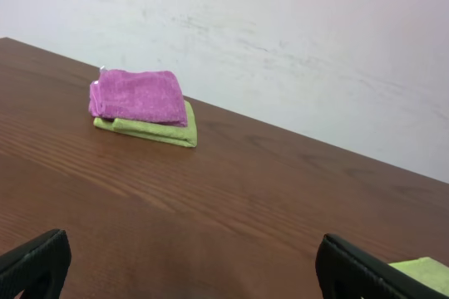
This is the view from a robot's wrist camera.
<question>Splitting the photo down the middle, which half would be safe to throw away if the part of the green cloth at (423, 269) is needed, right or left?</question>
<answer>Left.</answer>
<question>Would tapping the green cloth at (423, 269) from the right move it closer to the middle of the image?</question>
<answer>Yes.</answer>
